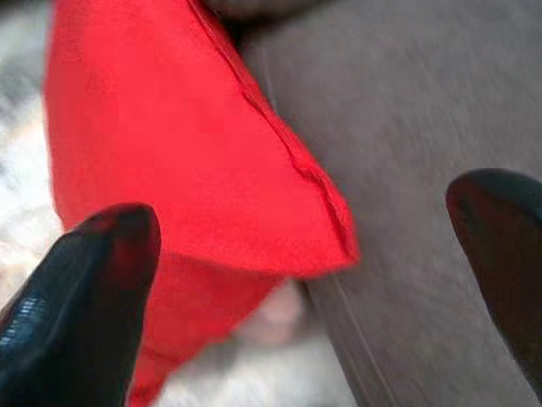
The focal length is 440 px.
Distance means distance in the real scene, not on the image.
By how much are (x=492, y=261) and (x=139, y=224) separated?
70 millimetres

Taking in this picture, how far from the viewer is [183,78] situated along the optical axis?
0.294m

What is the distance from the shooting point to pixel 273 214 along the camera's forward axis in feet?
0.855

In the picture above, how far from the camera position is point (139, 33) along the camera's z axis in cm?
31.0

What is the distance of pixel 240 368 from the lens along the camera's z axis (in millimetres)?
663

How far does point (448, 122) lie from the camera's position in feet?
0.906

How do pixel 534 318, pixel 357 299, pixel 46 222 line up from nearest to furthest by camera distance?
pixel 534 318 < pixel 357 299 < pixel 46 222

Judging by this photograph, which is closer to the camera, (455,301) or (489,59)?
(455,301)

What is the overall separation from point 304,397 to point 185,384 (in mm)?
182

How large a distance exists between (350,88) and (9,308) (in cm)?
27.9

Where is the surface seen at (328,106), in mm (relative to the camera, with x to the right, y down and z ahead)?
(39, -67, 308)

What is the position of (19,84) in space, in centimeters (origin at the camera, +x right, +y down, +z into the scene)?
(-53.3, -25.2, 93.1)

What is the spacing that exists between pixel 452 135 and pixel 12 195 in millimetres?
842

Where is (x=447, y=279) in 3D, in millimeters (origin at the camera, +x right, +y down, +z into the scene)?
(99, 43, 252)

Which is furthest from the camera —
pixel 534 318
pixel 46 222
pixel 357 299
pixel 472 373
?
pixel 46 222

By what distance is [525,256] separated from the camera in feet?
0.252

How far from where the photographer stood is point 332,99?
12.16 inches

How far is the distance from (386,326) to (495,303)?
0.193 metres

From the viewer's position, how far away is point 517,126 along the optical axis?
265 mm

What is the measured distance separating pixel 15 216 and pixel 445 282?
32.54 inches

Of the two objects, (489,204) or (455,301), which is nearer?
(489,204)

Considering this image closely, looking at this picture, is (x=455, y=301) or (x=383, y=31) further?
(x=383, y=31)

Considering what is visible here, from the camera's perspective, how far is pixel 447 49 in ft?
0.968
